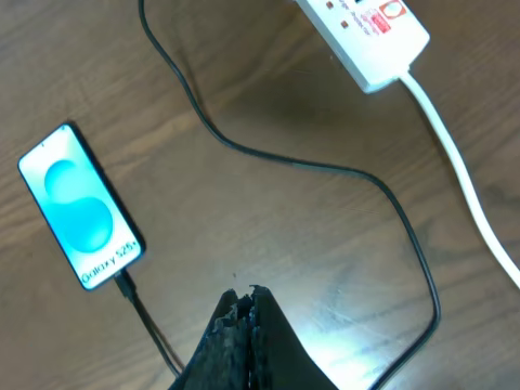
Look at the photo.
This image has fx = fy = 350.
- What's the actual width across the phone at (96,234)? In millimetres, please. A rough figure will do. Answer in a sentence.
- The width of the phone at (96,234) is 75 millimetres.
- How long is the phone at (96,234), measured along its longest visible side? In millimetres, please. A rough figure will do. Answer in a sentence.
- The longest visible dimension of the phone at (96,234) is 155 millimetres.
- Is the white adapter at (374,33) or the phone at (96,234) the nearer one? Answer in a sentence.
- Looking at the white adapter at (374,33) and the phone at (96,234), what sits nearer the lens is the white adapter.
